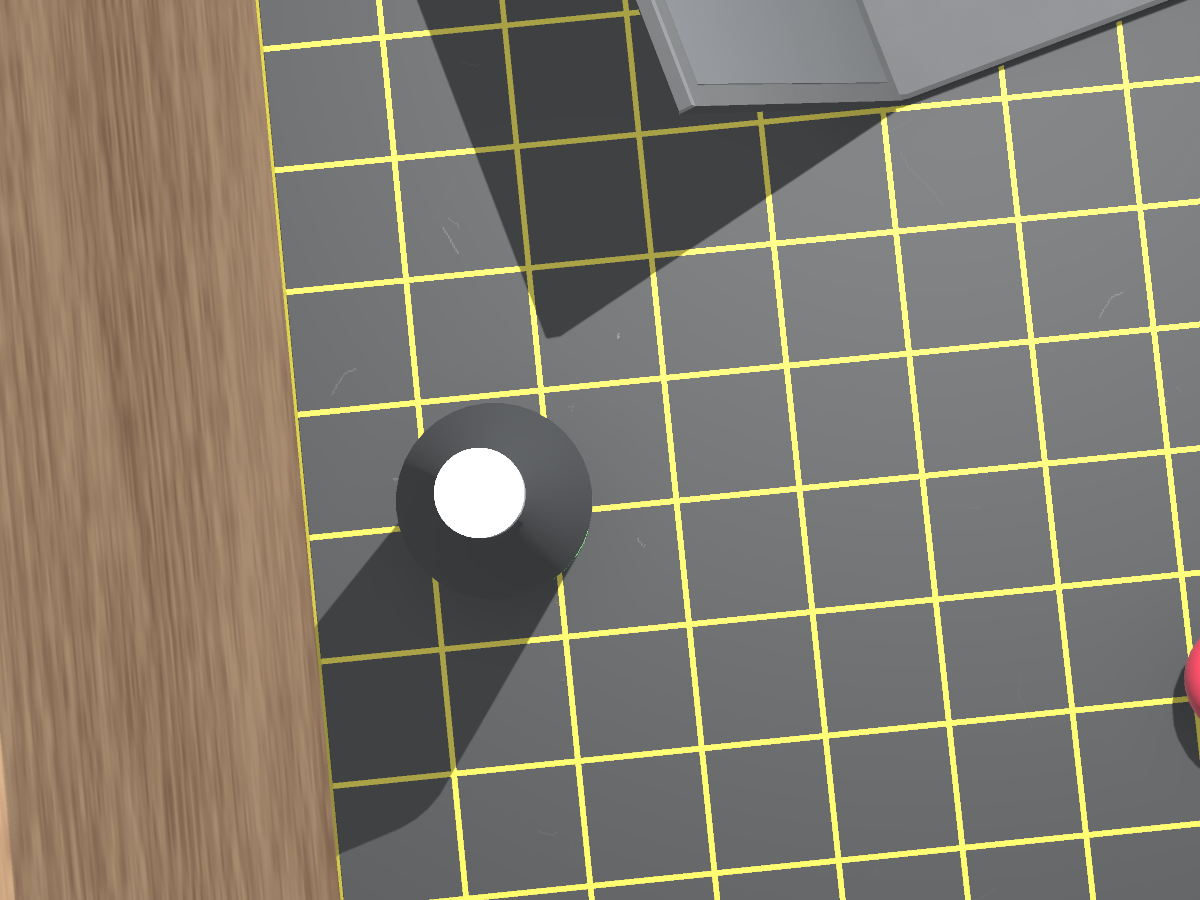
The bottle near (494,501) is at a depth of 71.0 cm.
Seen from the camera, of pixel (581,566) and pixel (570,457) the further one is pixel (581,566).
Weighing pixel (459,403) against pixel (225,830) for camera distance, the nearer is pixel (459,403).
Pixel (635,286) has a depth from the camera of 101.6 cm.
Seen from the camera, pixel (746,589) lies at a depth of 101.0 cm.
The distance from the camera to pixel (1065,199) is 101.9 cm.
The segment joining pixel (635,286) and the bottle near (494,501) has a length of 32.5 cm.
